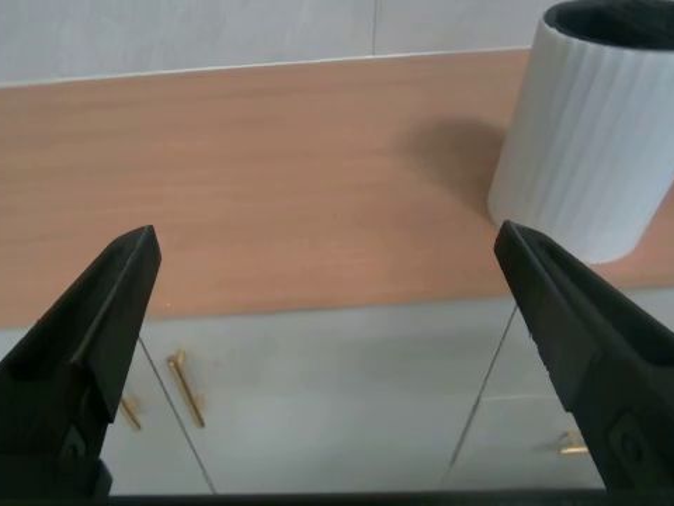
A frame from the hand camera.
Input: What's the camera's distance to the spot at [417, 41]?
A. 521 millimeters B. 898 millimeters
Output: B
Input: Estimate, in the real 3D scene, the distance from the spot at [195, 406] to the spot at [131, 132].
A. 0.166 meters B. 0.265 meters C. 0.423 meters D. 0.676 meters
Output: C
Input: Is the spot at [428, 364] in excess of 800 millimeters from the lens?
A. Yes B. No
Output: B
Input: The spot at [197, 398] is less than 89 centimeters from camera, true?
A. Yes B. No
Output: A
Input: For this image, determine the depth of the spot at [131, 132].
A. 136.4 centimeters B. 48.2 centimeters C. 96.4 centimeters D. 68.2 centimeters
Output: D
